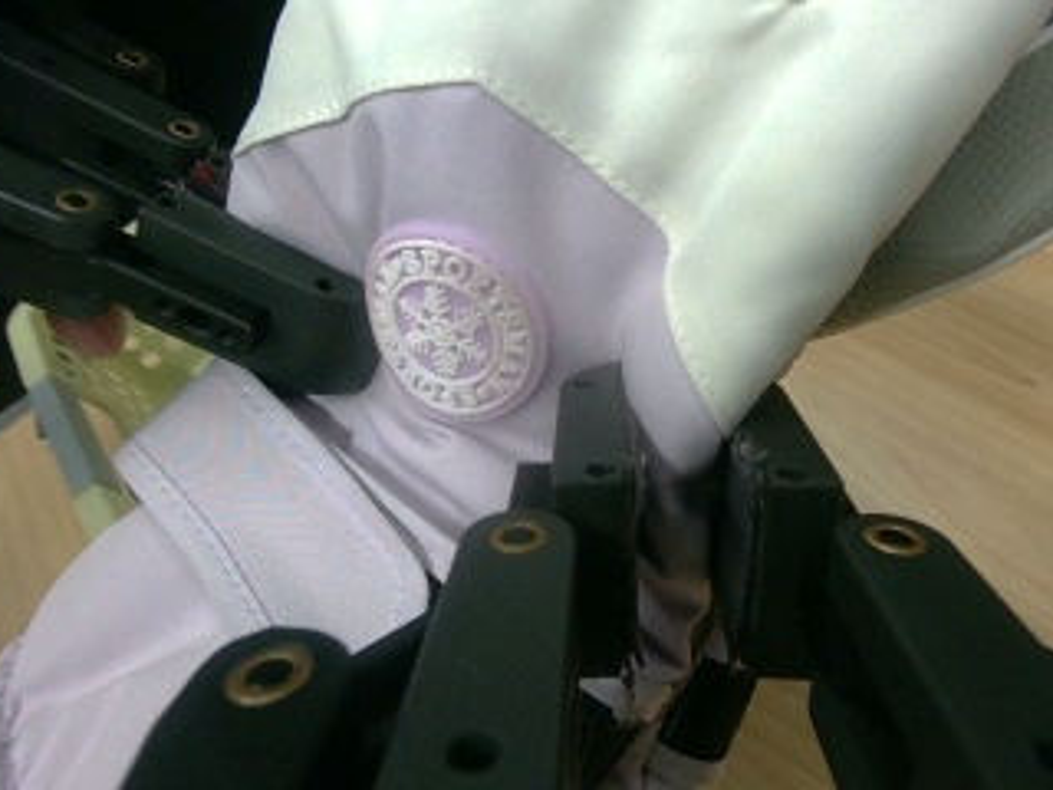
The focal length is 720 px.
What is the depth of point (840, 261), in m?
0.08
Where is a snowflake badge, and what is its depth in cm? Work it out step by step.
Pixel: (449, 314)
Endpoints: (375, 255), (517, 397)
Span in pixels = √((517 − 375)² + (397 − 255)²) = 201 px
Physical span ≈ 2.7 cm
Depth = focal length × physical span / span in pixels = 720 × 2.7 / 201 = 9.7 cm
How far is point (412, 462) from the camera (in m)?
0.10
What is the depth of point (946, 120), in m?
0.07
